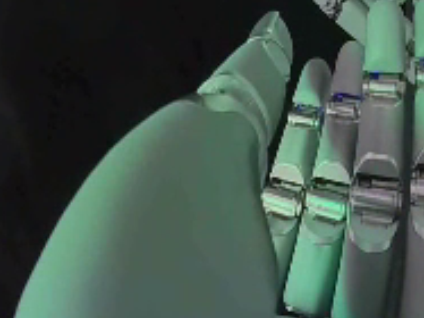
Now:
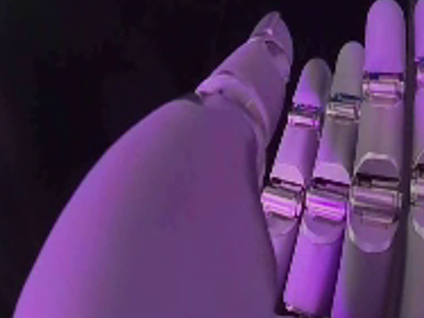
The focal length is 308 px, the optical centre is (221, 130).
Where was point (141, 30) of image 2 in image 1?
[141, 17]
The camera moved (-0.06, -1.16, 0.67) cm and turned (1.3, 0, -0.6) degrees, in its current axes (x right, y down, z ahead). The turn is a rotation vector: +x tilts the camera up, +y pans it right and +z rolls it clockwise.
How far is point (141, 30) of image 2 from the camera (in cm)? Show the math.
Same point in image 1: (141, 17)
Lens distortion: too large to triangulate
Depth by eye ~ 66.5 cm
